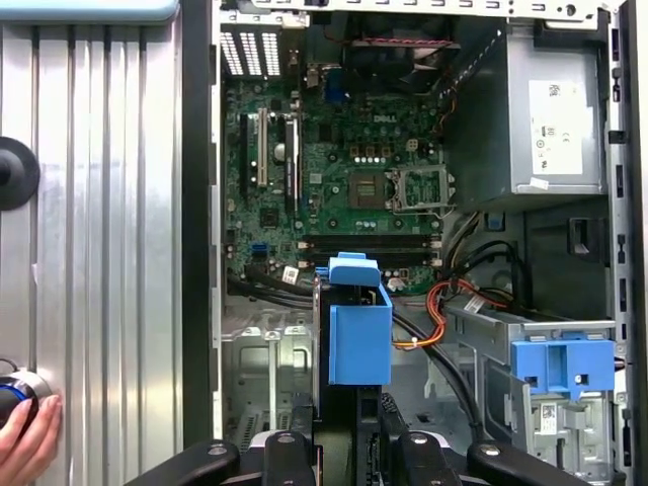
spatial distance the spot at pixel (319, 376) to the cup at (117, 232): no cup in this image
camera range to the spot at pixel (191, 268): 29 centimetres
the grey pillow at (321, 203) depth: no grey pillow visible
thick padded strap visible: N
blue bracket position in the image: (562, 368)
